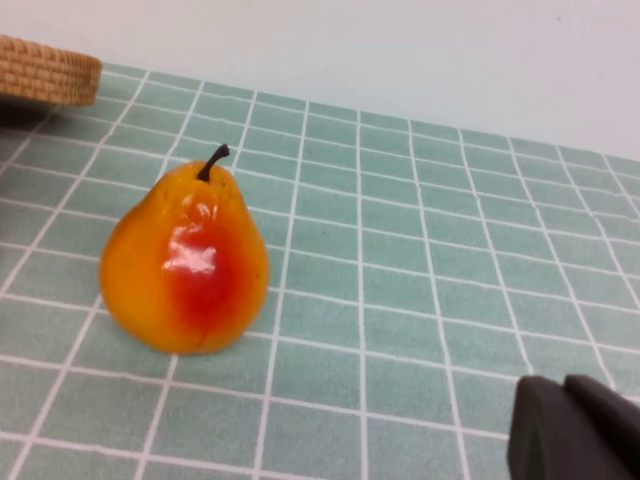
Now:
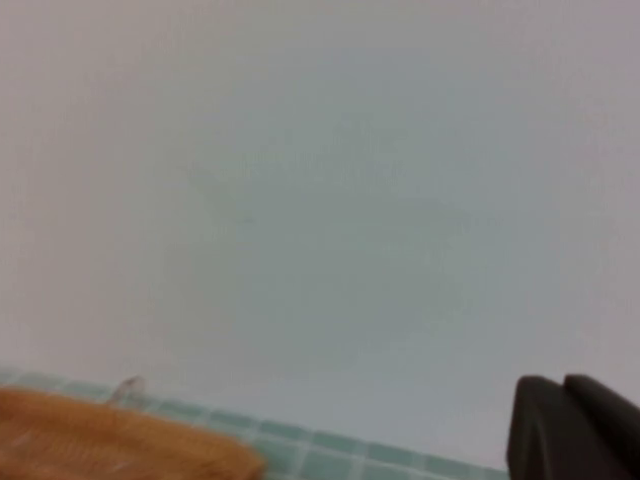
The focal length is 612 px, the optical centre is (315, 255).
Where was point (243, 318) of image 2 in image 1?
out of view
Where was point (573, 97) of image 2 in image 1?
out of view
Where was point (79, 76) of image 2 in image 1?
out of view
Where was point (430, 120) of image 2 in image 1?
out of view
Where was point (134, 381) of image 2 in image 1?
out of view
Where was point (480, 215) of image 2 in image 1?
out of view
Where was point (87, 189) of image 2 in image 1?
out of view
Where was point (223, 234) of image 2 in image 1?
out of view
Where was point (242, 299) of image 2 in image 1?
out of view
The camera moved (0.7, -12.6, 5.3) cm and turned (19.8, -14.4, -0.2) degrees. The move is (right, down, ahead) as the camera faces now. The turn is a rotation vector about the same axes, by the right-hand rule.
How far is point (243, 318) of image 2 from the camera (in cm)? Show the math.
Match in image 1: out of view, so can't triangulate
Estimated depth ~ 53.6 cm
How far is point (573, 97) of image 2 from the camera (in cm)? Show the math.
Match in image 1: out of view, so can't triangulate
Estimated depth ~ 42.4 cm
